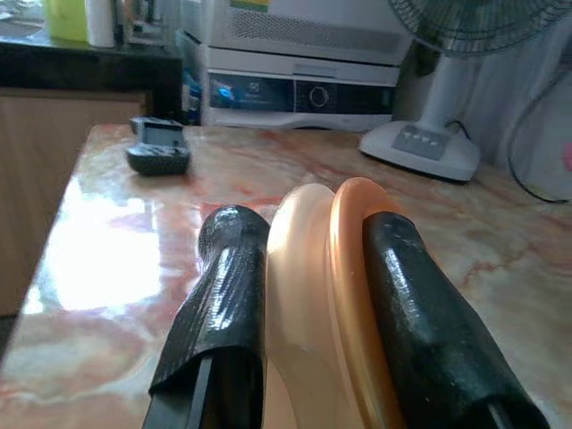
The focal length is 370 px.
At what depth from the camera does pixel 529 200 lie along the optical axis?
0.653 meters

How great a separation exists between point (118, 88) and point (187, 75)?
0.535 feet

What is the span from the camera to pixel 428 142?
693 mm

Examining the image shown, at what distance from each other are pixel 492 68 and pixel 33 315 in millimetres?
912

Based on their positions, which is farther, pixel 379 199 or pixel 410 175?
pixel 410 175

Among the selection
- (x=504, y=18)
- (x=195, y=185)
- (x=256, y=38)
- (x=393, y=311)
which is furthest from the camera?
(x=256, y=38)

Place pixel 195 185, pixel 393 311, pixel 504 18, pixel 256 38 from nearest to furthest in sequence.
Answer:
pixel 393 311 < pixel 195 185 < pixel 504 18 < pixel 256 38

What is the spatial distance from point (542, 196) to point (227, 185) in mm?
598

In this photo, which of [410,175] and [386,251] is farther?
[410,175]

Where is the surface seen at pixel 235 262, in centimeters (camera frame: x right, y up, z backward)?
(-1.1, -1.0, -7.4)

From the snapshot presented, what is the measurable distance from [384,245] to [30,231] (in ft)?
3.609

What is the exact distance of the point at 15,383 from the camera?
242 mm

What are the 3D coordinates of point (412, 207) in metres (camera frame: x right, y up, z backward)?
(0.193, 0.009, -0.559)

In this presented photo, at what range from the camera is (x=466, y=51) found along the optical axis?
63.1 centimetres

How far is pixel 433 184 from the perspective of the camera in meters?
0.658

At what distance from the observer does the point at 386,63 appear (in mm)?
953

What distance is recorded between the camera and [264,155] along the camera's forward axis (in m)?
0.656

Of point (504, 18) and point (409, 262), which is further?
point (504, 18)

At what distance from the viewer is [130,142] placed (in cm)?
62.7

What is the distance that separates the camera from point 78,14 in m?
0.834

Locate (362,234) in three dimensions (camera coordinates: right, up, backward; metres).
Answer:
(0.017, -0.005, -0.084)

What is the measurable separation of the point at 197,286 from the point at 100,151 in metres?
0.591

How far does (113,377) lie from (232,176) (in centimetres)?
35.8
